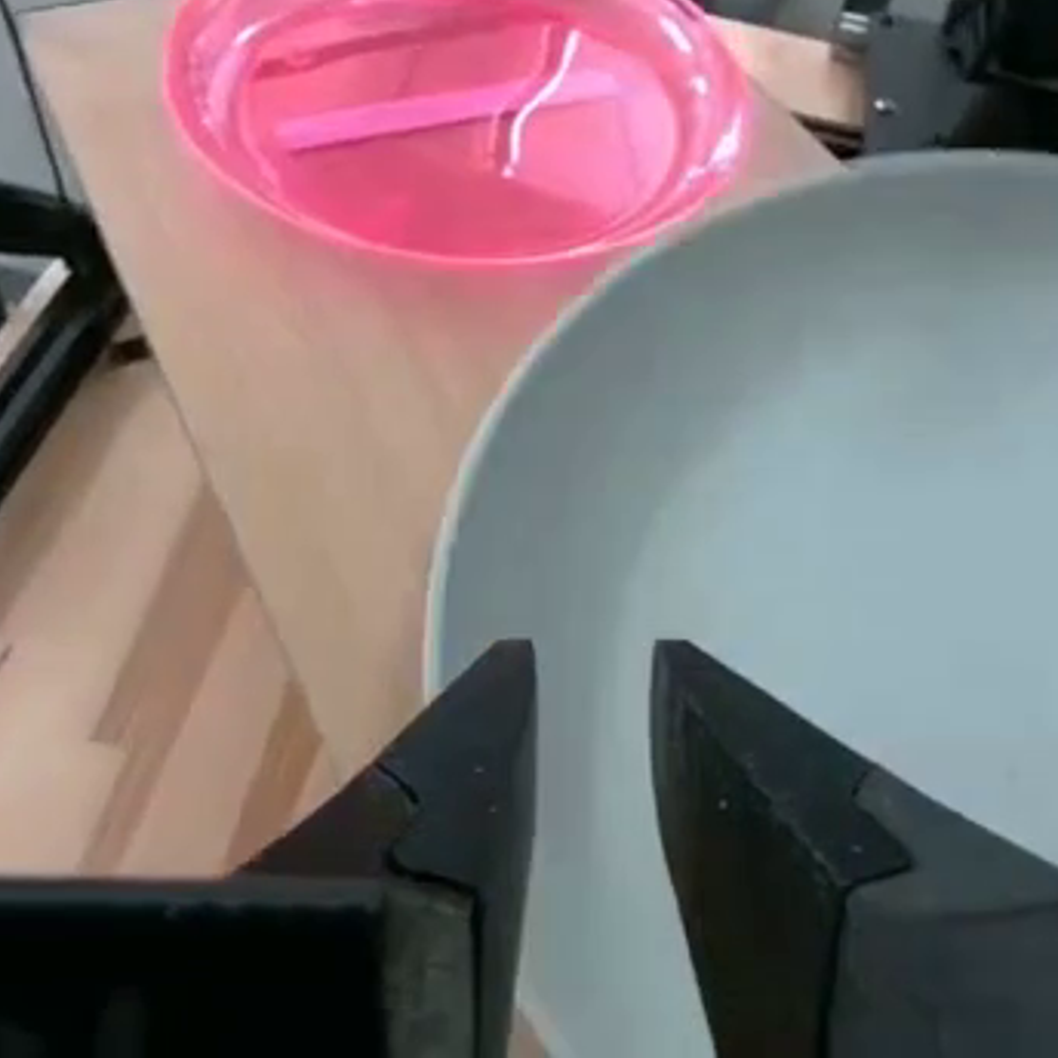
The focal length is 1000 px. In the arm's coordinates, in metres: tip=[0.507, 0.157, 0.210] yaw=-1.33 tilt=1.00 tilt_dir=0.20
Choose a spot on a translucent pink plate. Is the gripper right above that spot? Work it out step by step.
Translucent pink plate: pixel (469, 106)
Where the gripper would land: (551, 872)
Offset right in the image ≈ -0.020 m
Offset up in the image ≈ 0.206 m
Image right, in the arm's axes = (cos(yaw), sin(yaw)) = (cos(-1.33), sin(-1.33)) = (0.238, -0.971)
Image up, in the arm's axes = (-sin(yaw), cos(yaw)) = (0.971, 0.238)
Move = offset right × image right + offset up × image up = -0.020 × (0.238, -0.971) + 0.206 × (0.971, 0.238) = (0.195, 0.068) m
Target = tip + move = (0.507, 0.157) + (0.195, 0.068) = (0.702, 0.225) m
Length of the move = √(0.195² + 0.068²) = 0.207 m
Lined up (within 0.02 m)? 0.207 ≥ 0.02, so no
